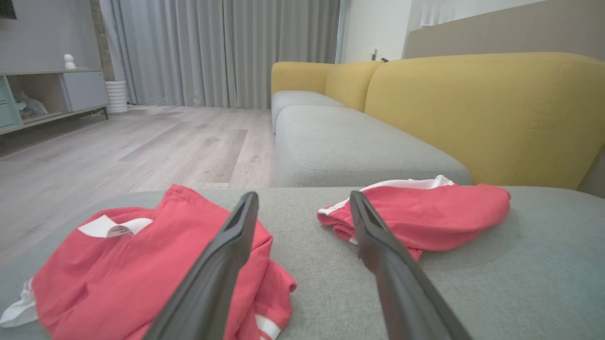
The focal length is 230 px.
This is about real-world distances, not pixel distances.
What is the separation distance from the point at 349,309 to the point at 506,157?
725mm

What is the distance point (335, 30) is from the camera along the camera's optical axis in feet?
10.408

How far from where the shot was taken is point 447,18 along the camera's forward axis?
153.2 cm

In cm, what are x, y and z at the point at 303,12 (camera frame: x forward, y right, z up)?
(302.8, 0.3, 225.1)

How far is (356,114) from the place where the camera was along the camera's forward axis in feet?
4.181

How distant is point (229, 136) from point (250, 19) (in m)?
2.004

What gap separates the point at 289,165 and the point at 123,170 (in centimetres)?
113.8

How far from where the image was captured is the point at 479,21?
1051 mm

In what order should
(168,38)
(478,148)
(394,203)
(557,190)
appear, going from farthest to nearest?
(168,38)
(478,148)
(557,190)
(394,203)

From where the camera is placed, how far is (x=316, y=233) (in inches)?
11.29

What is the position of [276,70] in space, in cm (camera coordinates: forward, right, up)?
(273.6, -31.8, 131.0)

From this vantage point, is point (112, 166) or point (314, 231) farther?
point (112, 166)

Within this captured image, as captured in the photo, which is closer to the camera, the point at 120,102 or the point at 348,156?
the point at 348,156

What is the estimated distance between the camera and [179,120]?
243.5 centimetres

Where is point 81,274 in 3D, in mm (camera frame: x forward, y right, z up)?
(185, -186, -79)

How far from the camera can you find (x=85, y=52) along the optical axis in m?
2.335

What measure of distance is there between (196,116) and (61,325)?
2876mm

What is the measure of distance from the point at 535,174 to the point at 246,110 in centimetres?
311.4

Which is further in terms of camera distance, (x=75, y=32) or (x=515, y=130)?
(x=75, y=32)

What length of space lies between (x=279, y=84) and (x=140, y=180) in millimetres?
2039

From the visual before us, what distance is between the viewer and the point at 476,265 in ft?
0.801

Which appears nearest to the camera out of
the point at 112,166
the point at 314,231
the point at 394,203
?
the point at 314,231

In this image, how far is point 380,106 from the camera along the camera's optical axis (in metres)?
1.368
